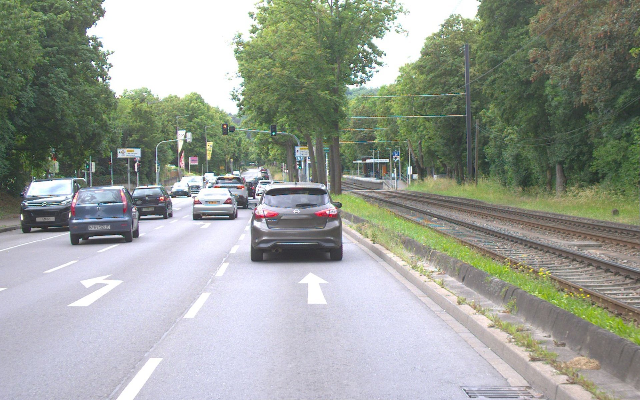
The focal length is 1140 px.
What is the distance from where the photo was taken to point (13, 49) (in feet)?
158

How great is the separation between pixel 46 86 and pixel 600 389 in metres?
50.7

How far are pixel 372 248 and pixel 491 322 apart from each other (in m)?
14.9

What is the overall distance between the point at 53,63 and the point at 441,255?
3864 cm

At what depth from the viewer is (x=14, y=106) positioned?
51725 mm

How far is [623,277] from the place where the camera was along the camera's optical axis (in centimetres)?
1923

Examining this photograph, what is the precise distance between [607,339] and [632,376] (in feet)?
2.95

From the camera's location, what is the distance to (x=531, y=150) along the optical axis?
2873 inches

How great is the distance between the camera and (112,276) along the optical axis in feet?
60.9

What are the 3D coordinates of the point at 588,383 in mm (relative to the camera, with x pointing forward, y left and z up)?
(7849, -1859, -1280)

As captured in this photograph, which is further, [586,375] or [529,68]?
[529,68]

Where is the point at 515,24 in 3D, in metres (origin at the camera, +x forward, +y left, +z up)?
(60.18, -10.41, 8.96)

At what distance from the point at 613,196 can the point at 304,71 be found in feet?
80.6

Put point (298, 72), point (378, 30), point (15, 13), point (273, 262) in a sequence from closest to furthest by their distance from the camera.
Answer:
point (273, 262)
point (15, 13)
point (298, 72)
point (378, 30)

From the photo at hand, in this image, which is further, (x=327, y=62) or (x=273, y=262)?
(x=327, y=62)

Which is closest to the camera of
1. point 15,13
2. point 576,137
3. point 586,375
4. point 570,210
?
point 586,375

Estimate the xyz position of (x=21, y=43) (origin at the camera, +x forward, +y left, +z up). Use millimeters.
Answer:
(49541, 12845, 6583)

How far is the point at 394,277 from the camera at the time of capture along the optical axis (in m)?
18.3

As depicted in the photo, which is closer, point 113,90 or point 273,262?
point 273,262

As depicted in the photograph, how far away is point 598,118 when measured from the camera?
167 ft

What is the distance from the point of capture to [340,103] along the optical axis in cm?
6371

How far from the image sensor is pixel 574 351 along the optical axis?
9.32 metres

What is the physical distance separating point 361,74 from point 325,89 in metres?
2.28
